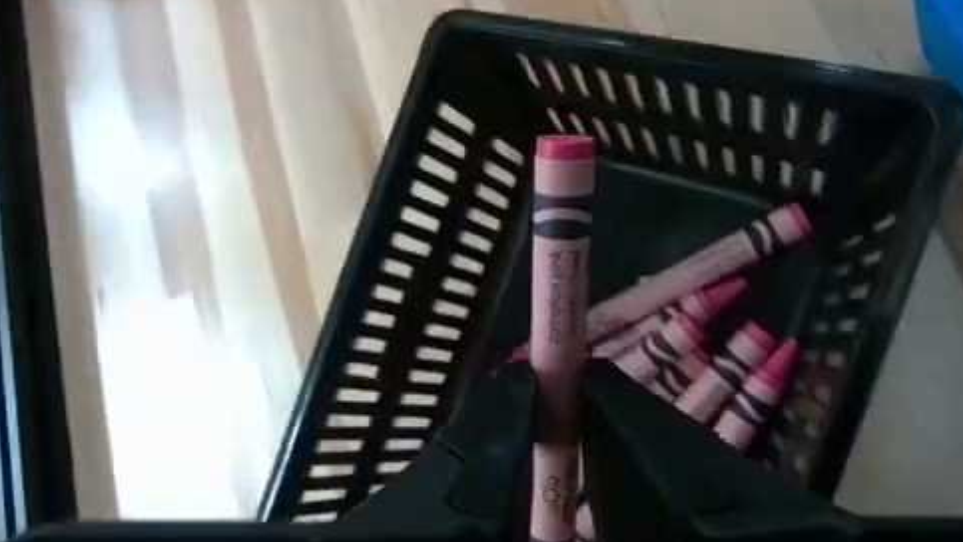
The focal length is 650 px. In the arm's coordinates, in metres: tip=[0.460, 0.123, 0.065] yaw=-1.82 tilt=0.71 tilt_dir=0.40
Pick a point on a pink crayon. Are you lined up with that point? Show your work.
Pink crayon: pixel (555, 315)
Where the gripper would land if lowered vertically: (666, 398)
Offset right in the image ≈ 0.007 m, ignoring height (the point only appears left of the landing spot because of the viewpoint)
Offset up in the image ≈ 0.011 m
Image right, in the arm's axes = (cos(yaw), sin(yaw)) = (cos(-1.82), sin(-1.82)) = (-0.247, -0.969)
Image up, in the arm's axes = (-sin(yaw), cos(yaw)) = (0.969, -0.247)
Move = offset right · image right + offset up · image up = 0.007 · (-0.247, -0.969) + 0.011 · (0.969, -0.247) = (0.009, -0.009) m
New position = tip + move = (0.460, 0.123) + (0.009, -0.009) = (0.469, 0.114) m
Distance to move = √(0.009² + (-0.009)²) = 0.013 m
Lined up (within 0.02 m)? 0.013 < 0.02, so yes
